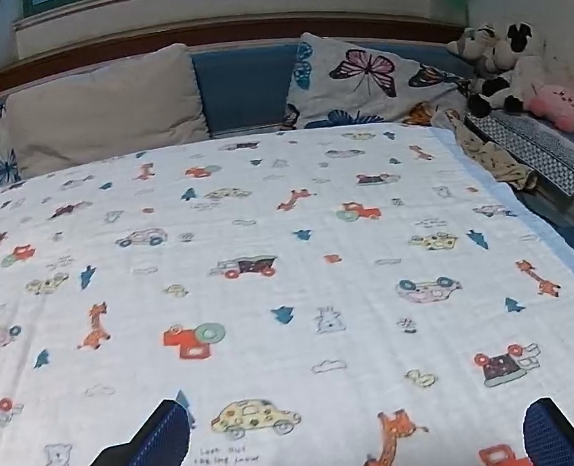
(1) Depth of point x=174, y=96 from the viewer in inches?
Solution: 44.9in
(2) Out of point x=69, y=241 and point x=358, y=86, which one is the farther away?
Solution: point x=358, y=86
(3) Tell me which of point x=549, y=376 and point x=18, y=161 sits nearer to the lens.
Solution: point x=549, y=376
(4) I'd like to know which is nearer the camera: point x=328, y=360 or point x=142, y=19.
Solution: point x=328, y=360
